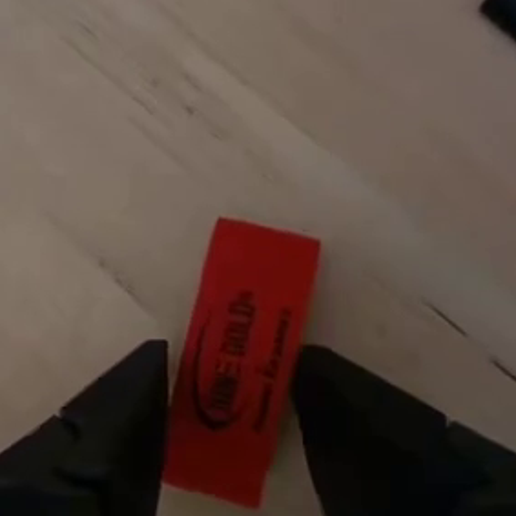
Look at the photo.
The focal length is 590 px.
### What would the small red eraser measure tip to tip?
4.6 centimeters, roughly.

